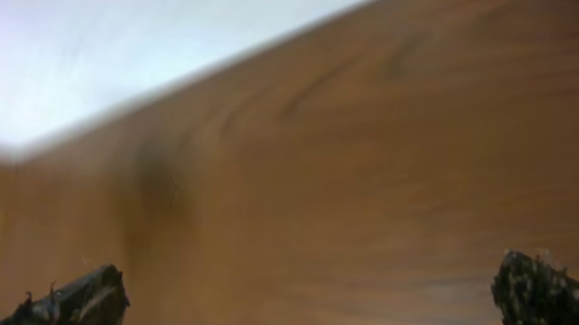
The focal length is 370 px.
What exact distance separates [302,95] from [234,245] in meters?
0.203

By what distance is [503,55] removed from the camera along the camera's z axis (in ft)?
1.037

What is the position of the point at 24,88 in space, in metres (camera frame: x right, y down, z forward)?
(-0.447, -0.125, 0.633)

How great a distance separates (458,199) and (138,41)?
436 mm

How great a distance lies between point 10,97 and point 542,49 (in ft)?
2.594

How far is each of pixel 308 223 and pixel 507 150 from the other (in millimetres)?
204

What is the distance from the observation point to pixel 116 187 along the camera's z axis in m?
0.668

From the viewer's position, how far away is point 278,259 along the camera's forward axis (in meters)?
0.421

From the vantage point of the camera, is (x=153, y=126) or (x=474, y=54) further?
(x=153, y=126)

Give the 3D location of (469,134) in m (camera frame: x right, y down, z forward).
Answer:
(0.158, -0.025, 0.321)

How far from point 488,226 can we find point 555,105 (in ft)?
0.356

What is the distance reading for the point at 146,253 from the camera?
0.574m

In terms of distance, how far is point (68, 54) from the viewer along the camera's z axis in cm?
52.9

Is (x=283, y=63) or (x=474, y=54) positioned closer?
(x=474, y=54)

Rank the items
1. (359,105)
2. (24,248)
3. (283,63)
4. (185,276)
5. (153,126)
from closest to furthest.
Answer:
(359,105) < (283,63) < (185,276) < (153,126) < (24,248)

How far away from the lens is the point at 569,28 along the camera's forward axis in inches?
11.40

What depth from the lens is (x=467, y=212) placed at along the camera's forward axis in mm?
310

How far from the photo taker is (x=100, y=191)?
0.699m

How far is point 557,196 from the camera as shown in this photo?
274 mm

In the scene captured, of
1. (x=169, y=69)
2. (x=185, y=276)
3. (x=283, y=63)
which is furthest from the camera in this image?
(x=169, y=69)

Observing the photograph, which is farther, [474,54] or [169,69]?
[169,69]

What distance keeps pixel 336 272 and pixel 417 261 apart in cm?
8.4

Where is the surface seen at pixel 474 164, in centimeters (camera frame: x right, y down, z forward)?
(15.9, 0.2, 31.4)
